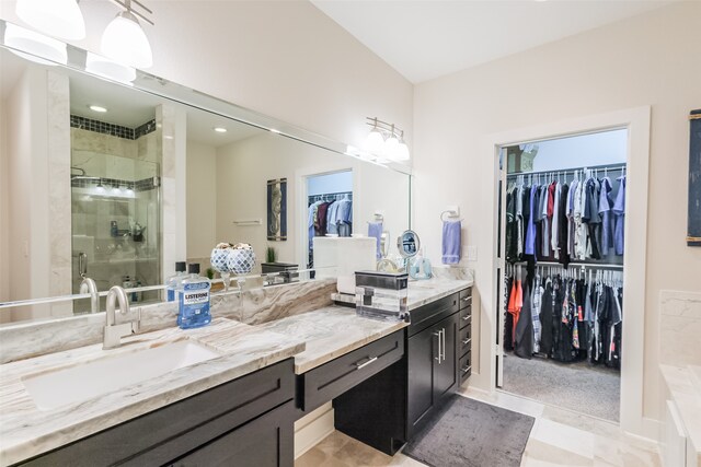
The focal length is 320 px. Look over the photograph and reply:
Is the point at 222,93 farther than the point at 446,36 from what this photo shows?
No

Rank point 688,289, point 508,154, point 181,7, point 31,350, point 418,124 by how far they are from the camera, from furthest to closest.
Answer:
point 508,154, point 418,124, point 688,289, point 181,7, point 31,350

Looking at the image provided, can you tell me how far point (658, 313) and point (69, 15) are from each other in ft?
10.7

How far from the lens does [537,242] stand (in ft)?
11.0

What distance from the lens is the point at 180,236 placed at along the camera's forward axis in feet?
4.67

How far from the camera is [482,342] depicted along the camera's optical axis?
2.74m

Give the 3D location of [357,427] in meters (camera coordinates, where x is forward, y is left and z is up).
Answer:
(2.06, -0.05, -1.24)

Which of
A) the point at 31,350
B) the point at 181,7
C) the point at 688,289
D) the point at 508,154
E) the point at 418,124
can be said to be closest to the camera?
the point at 31,350

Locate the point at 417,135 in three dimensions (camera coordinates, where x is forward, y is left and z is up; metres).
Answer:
(3.12, -0.65, 0.96)

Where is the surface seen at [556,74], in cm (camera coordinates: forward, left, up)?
(242, -155, 119)

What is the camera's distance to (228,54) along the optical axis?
1.58 metres

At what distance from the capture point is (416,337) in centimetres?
195

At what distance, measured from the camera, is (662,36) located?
204 cm

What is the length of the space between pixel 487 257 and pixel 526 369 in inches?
51.7

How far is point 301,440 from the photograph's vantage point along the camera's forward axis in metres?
1.97

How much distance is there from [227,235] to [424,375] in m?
1.48

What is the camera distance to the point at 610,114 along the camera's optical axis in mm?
2189

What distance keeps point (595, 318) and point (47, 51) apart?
162 inches

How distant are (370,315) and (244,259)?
2.50 feet

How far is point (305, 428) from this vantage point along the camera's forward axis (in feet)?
6.54

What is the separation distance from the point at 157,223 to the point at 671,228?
2.90m

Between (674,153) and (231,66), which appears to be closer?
(231,66)

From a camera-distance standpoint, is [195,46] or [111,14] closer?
[111,14]
